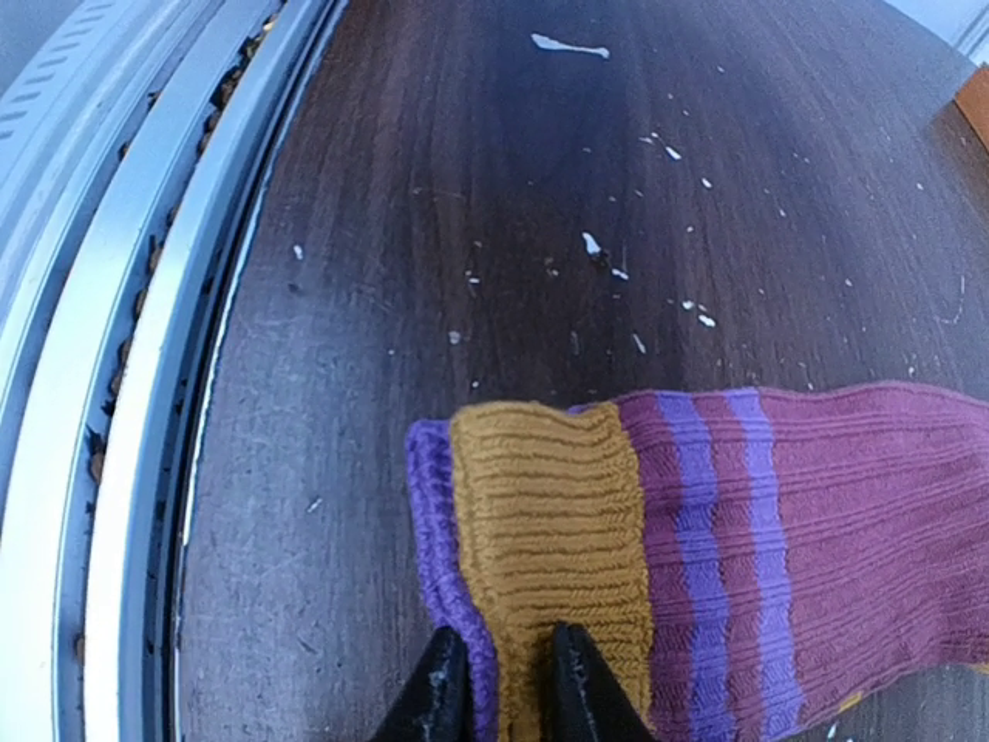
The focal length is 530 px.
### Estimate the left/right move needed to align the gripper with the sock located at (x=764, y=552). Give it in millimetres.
It comes to 58mm right.

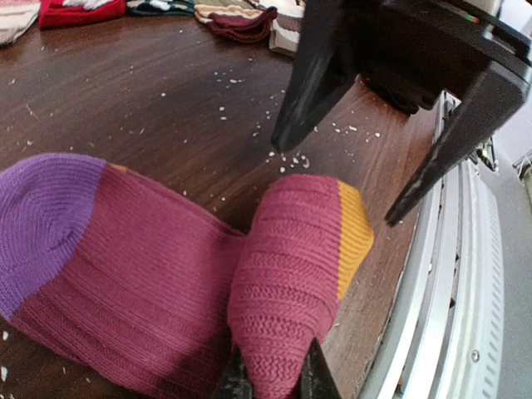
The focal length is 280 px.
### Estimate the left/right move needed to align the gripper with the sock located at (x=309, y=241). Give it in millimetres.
It comes to 10mm right.

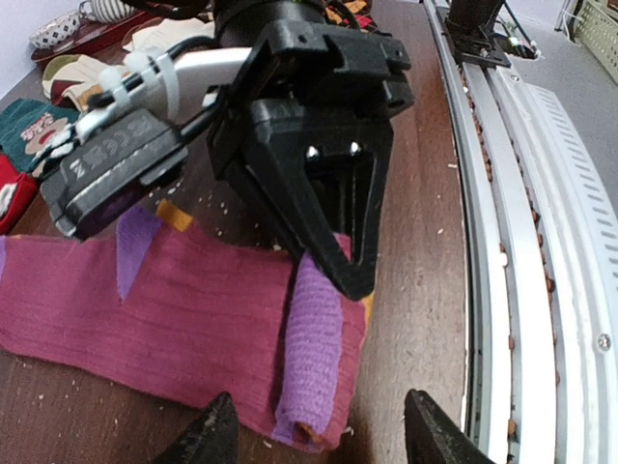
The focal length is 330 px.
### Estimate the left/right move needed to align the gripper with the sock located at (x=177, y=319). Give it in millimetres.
It comes to 67mm left.

